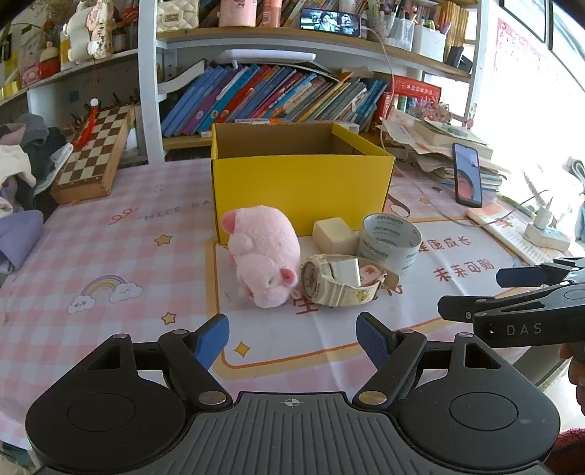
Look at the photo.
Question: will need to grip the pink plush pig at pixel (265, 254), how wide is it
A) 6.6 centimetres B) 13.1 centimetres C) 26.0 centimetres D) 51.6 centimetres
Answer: A)

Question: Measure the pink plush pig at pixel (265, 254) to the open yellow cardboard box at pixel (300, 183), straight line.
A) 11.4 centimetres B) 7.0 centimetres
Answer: A)

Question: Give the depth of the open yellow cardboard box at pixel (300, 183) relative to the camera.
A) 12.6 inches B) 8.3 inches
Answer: A)

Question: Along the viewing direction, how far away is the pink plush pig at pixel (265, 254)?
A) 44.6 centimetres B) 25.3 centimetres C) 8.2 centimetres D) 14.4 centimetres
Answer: B)

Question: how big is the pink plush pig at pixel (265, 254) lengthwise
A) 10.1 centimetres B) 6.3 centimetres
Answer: A)

